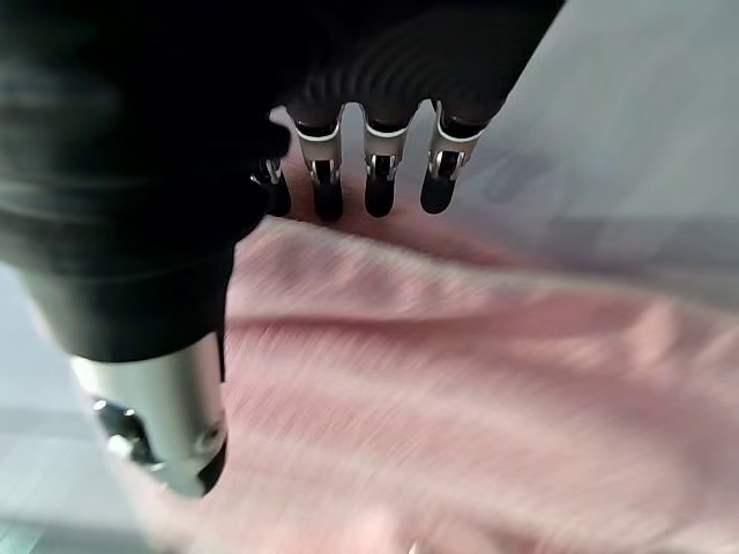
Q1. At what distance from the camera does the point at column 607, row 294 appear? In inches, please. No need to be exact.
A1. About 8 inches.

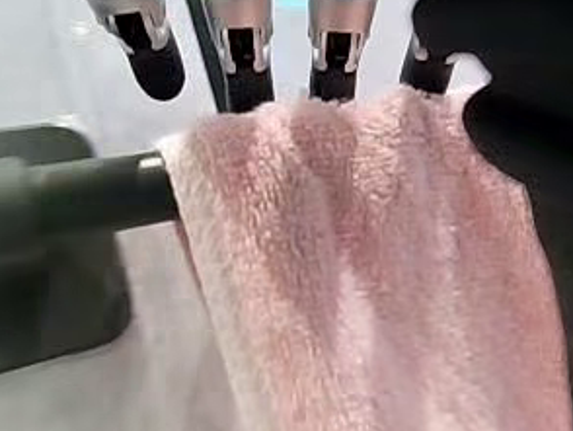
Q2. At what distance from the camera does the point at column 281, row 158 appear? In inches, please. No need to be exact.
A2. About 6 inches.

